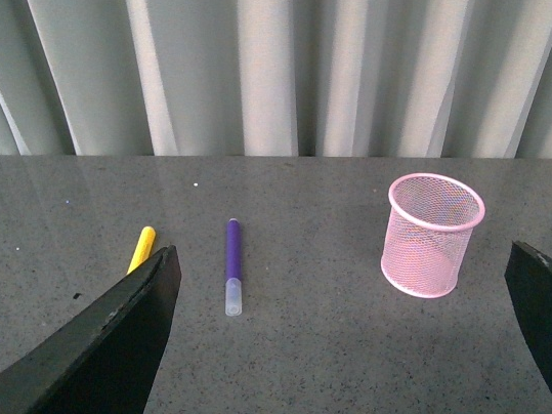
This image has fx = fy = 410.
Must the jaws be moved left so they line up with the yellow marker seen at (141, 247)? yes
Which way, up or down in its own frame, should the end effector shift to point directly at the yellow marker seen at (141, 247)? down
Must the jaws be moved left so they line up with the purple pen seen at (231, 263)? yes
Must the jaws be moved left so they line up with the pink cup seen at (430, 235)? no
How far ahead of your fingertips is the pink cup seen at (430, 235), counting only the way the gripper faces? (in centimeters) 21
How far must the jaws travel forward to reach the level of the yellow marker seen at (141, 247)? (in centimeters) 27
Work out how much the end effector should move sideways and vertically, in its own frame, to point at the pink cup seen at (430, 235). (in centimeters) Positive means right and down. 11, 16
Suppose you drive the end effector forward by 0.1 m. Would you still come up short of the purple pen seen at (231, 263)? yes
